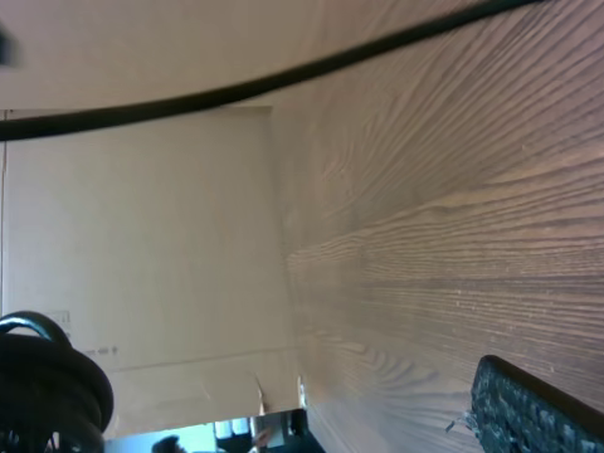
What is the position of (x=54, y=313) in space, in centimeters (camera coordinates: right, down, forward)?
(-56.8, 20.1, 90.2)

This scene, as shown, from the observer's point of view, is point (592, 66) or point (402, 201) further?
point (402, 201)

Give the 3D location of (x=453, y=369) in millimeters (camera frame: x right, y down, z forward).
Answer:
(138, 131, 382)

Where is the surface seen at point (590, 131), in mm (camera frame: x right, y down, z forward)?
(159, -53, 234)

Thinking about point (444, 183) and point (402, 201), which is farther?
point (402, 201)

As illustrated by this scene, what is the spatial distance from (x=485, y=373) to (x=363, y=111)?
456mm

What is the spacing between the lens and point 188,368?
95.9 centimetres

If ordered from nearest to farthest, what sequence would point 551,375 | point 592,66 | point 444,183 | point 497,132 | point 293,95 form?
1. point 592,66
2. point 551,375
3. point 497,132
4. point 444,183
5. point 293,95

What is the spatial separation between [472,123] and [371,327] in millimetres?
318

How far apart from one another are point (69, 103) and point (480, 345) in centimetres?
94.5

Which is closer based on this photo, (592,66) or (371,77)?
(592,66)

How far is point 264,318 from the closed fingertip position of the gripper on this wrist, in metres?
0.944

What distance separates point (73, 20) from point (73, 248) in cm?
52.0

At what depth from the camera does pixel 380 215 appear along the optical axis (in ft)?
1.626

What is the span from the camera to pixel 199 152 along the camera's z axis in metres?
1.038

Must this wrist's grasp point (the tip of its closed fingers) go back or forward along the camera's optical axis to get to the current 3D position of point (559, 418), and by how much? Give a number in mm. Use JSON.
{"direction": "back", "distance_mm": 25}

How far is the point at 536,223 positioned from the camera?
276 mm

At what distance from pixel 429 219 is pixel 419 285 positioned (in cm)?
7.3

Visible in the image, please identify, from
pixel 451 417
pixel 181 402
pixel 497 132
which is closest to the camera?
pixel 497 132

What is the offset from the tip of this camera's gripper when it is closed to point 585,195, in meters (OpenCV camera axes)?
(0.167, -0.052, 0.146)

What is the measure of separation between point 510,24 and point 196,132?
2.870 feet

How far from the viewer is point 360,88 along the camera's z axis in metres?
0.515

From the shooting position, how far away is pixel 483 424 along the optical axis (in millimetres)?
94

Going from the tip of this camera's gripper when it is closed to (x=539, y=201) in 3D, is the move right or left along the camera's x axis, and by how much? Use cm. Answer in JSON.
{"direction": "right", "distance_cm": 15.9}

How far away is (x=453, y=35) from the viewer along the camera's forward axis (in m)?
0.334

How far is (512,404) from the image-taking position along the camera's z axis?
8.2cm

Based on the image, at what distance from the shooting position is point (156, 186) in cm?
100.1
